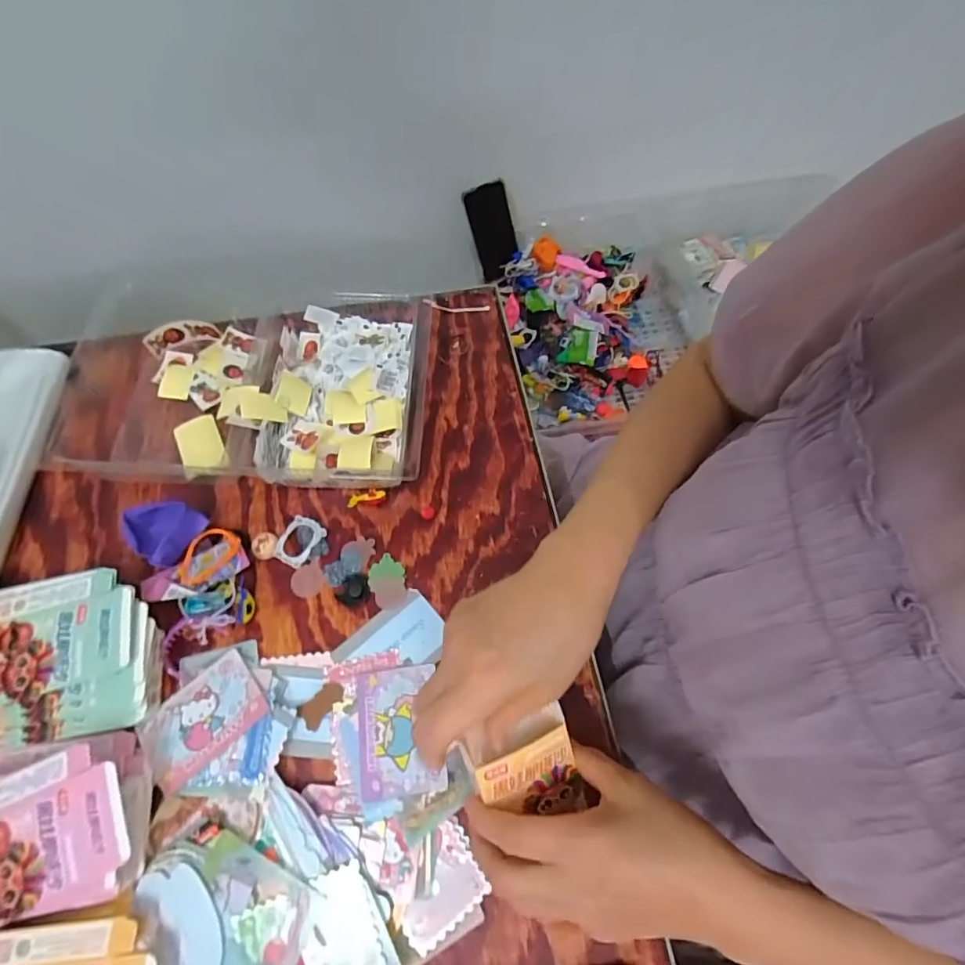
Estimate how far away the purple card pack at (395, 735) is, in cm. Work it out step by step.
Edges: (400, 666), (400, 800)
Real size: about 10.3 cm
Size in pixels = 800 - 666 = 134 px
Focal length: about 500 px
Depth = focal length * real size / size in pixels = 500 * 10.3 / 134 = 38.4 cm
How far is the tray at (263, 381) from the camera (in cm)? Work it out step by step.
Edges: (63, 393), (424, 393)
Real size: about 35.3 cm
Size in pixels = 424 - 63 = 361 px
Depth = focal length * real size / size in pixels = 500 * 35.3 / 361 = 48.9 cm
